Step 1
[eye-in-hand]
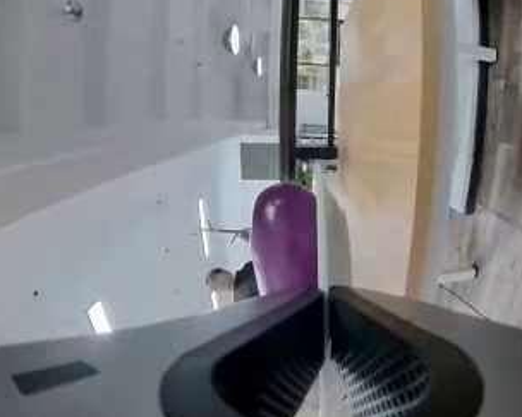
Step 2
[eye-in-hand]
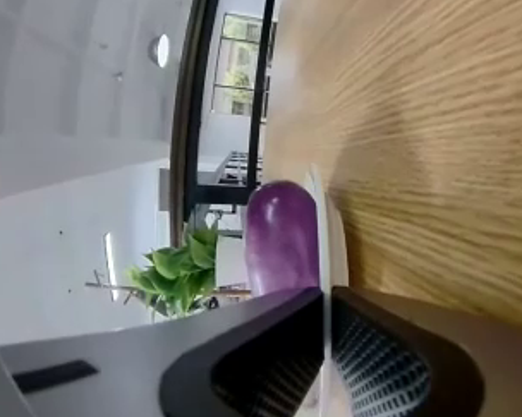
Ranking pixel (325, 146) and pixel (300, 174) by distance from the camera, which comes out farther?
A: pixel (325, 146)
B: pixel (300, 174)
B: pixel (300, 174)

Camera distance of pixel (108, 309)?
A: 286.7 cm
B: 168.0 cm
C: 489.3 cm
C: 489.3 cm

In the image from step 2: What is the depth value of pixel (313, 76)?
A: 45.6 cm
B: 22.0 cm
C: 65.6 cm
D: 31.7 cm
B: 22.0 cm

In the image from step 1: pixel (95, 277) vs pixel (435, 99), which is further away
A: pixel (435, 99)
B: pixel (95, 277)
B: pixel (95, 277)

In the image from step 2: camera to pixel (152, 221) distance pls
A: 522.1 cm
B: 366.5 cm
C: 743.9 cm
A: 522.1 cm

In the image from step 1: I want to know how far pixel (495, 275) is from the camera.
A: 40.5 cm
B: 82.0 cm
B: 82.0 cm

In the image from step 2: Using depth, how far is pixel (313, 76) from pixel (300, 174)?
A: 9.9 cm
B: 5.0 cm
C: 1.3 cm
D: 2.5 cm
A: 9.9 cm

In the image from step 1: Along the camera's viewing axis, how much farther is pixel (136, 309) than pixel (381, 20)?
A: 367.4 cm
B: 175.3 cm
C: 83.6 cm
A: 367.4 cm

